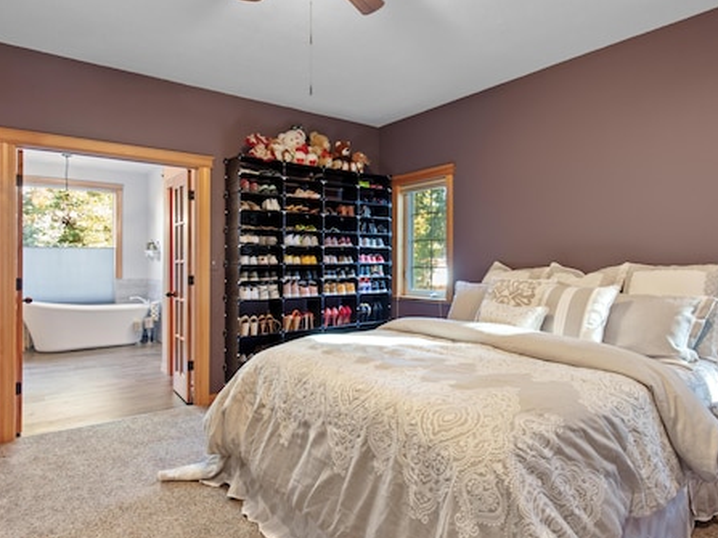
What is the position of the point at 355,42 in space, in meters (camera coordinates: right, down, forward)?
(-0.01, -1.50, 3.22)

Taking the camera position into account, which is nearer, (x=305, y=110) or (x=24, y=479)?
(x=24, y=479)

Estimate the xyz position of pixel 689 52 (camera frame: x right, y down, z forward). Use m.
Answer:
(1.97, -1.29, 2.70)

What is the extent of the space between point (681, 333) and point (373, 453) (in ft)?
5.35

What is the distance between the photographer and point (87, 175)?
24.4 ft

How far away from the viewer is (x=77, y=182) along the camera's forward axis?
7.30 meters

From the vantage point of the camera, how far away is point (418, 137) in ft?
15.5

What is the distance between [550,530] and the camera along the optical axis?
1275 mm

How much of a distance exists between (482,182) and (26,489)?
3.61 metres

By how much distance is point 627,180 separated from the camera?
3.04 meters

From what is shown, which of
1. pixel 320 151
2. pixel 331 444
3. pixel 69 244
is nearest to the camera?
pixel 331 444

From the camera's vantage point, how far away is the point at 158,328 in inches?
291

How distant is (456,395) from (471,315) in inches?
66.7

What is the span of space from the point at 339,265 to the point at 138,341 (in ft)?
12.6

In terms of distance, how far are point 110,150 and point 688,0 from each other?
12.9 ft

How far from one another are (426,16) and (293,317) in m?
2.71

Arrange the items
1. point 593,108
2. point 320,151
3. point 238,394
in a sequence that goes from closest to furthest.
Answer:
point 238,394, point 593,108, point 320,151

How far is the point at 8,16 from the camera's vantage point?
3.06 meters

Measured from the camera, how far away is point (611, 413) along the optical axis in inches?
61.9

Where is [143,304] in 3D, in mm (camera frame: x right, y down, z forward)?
(-2945, 482, 7092)

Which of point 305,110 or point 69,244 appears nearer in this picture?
point 305,110

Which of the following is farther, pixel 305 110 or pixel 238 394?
pixel 305 110

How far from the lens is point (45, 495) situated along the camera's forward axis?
104 inches
